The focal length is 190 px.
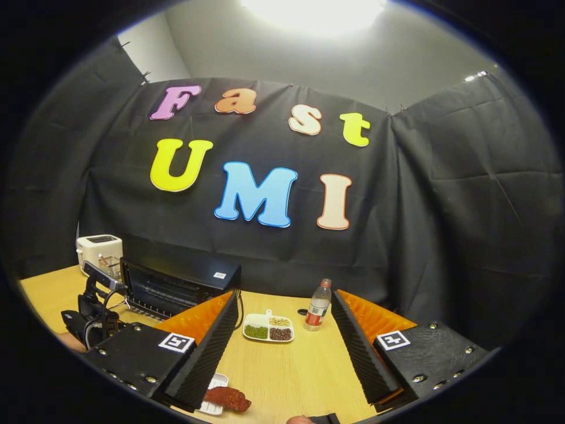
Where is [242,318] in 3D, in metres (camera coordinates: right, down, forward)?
(-0.128, 0.384, 0.505)

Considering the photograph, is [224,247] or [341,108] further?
[341,108]

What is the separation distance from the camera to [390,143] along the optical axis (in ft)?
3.457

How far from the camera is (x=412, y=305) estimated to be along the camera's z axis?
24.15 inches

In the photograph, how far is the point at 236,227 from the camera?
2.784ft

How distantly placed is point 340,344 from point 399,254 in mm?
626

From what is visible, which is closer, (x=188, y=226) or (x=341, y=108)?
(x=188, y=226)

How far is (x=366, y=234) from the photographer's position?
0.928 metres

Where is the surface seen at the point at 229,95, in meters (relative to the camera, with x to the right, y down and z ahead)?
(-0.326, -0.822, 0.925)

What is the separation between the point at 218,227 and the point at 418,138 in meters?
1.308

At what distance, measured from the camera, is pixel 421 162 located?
83.6cm

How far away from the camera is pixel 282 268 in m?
0.839

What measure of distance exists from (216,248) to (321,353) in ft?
2.179

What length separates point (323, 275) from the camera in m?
0.851

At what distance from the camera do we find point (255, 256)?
83.9cm

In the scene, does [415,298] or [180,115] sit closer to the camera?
[415,298]

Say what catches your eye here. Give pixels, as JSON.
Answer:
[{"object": "white tray", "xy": [209, 404]}]

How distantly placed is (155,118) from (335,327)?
149.2 cm
